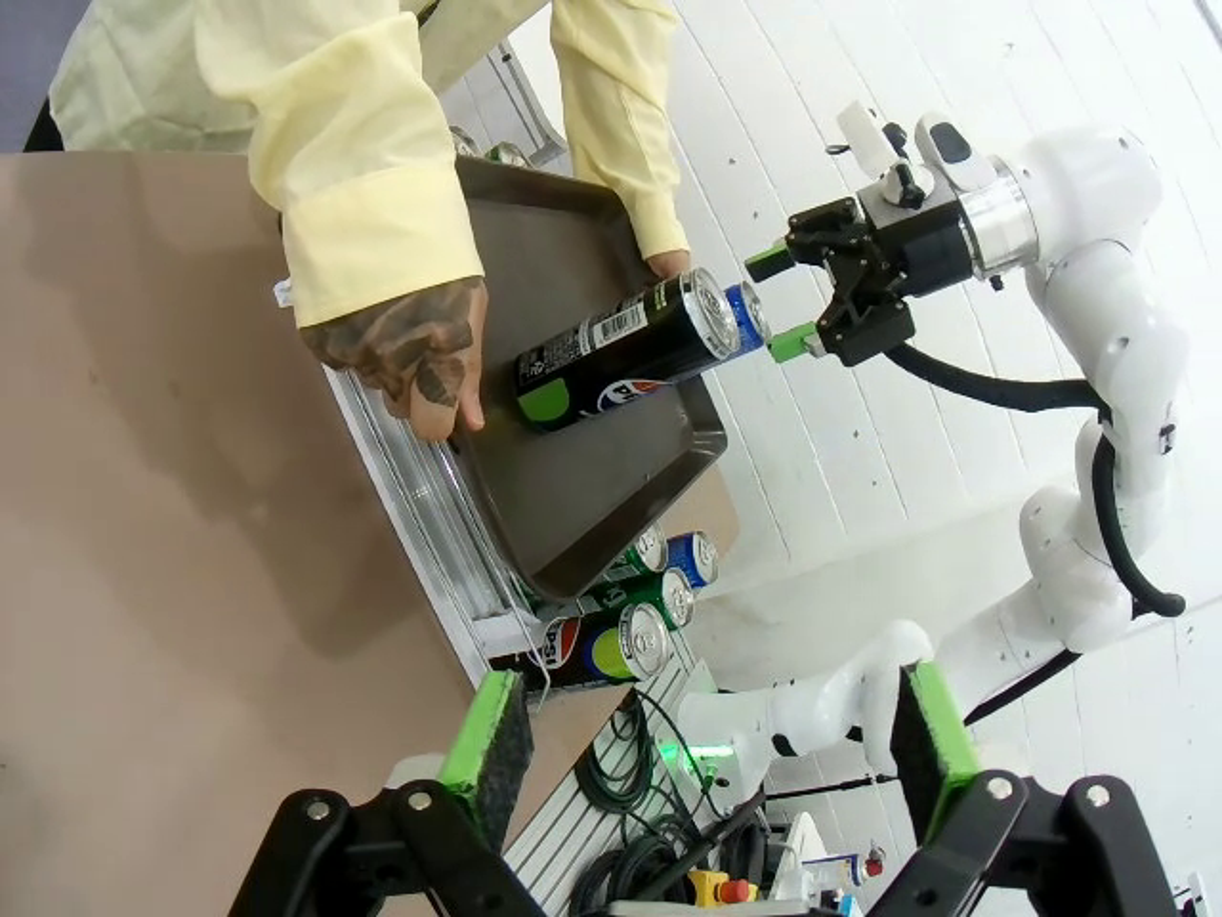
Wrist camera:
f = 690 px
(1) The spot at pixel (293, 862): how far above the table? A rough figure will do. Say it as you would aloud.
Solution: Thirty centimetres.
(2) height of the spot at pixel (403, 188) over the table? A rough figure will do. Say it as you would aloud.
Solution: Twenty-one centimetres.
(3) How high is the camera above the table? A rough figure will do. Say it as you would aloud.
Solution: Thirty-nine centimetres.
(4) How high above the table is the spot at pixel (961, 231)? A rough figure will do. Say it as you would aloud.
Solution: Forty-three centimetres.
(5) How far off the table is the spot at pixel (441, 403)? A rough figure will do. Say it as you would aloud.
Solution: Seventeen centimetres.
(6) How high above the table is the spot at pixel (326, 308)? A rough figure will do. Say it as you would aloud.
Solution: Sixteen centimetres.
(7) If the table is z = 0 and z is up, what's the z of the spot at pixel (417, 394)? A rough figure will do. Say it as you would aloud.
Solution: Sixteen centimetres.
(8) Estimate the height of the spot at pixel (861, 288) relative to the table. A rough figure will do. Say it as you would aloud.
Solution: Thirty-five centimetres.
